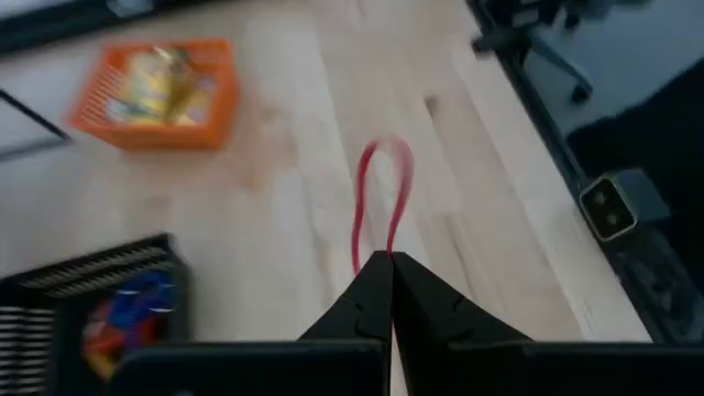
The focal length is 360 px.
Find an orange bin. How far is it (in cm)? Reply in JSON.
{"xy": [209, 51], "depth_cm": 39.3}
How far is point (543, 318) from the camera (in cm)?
28.7
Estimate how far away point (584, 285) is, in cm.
29.4
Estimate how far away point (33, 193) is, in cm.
39.5
